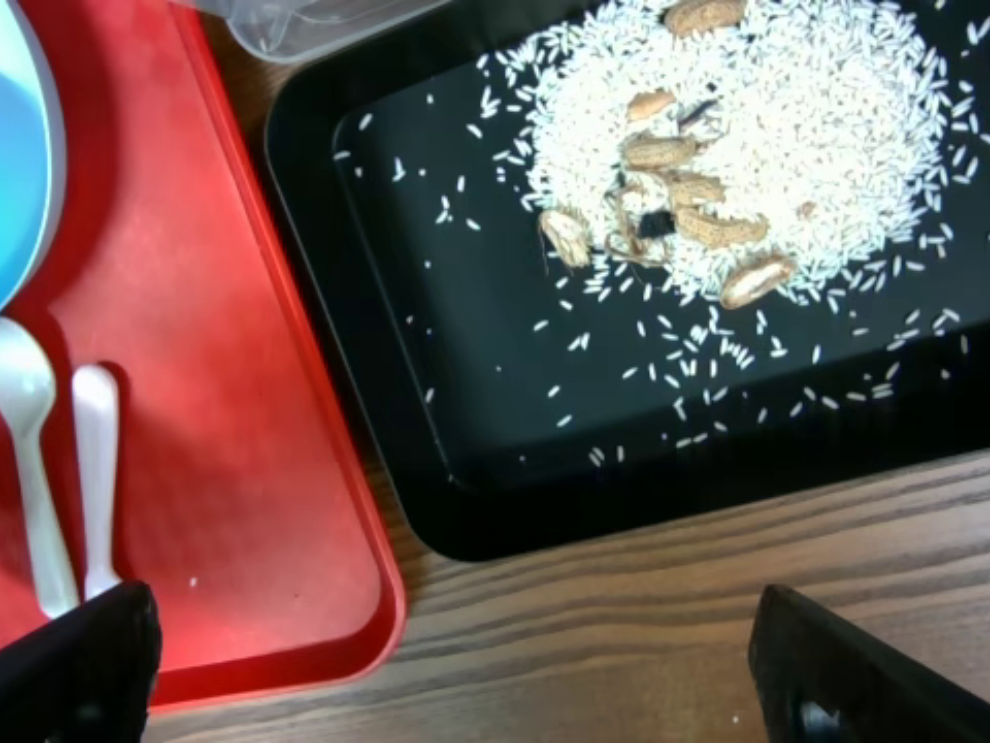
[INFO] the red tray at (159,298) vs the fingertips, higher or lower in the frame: higher
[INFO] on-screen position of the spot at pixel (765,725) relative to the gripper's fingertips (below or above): below
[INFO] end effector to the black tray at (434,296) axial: 18.2 centimetres
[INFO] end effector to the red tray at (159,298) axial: 20.1 centimetres
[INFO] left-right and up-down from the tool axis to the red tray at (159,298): left by 12.8 centimetres, down by 2.0 centimetres
